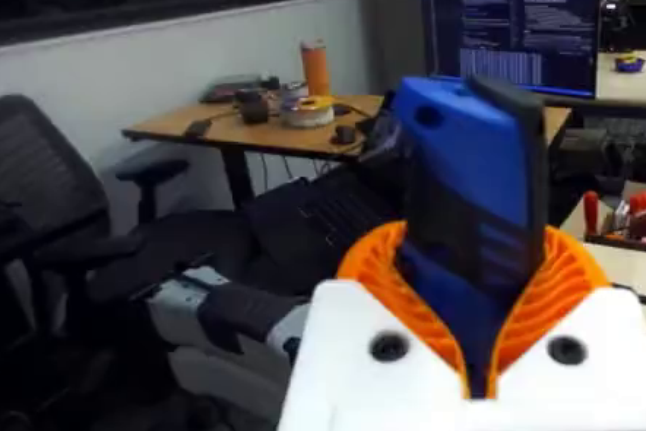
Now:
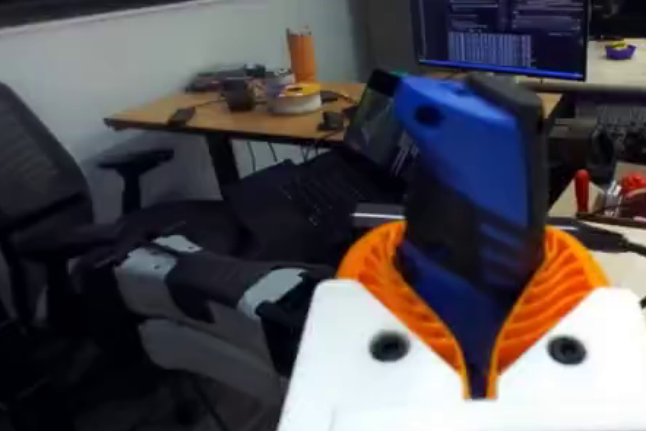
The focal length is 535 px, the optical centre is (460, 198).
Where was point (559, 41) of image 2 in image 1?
[569, 60]
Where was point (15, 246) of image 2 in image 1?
[36, 258]
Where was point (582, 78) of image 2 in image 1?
[592, 94]
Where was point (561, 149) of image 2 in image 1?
[570, 161]
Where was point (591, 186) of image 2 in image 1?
[600, 205]
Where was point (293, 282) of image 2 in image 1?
hidden
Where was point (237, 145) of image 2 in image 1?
[251, 158]
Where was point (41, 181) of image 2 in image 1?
[61, 193]
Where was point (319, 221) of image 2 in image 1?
[333, 240]
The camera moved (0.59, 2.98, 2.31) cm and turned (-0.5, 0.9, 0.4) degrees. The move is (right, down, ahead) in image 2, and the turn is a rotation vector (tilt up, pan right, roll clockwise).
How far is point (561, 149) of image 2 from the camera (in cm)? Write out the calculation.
In image 1: (570, 161)
Lens distortion: small
With the camera's turn undone = (570, 161) rotated by (0.5, -0.9, -0.4) degrees = (561, 156)
Disparity in y = 156 - 149 = 7 px, too small to triangulate
Estimated depth ~ 274.9 cm
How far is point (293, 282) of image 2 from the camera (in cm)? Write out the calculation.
In image 1: hidden, so can't triangulate
Estimated depth ~ 42.5 cm
